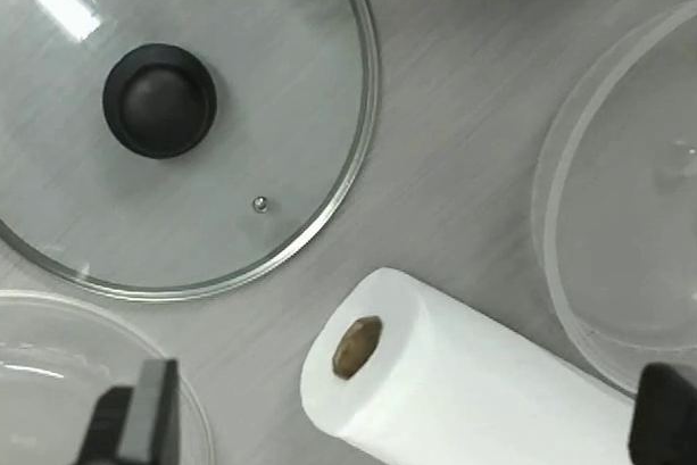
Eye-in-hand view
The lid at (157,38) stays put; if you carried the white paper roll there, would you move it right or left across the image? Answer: left
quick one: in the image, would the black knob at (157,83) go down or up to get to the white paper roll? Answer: down
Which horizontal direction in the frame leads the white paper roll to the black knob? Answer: left
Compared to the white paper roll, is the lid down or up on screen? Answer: up
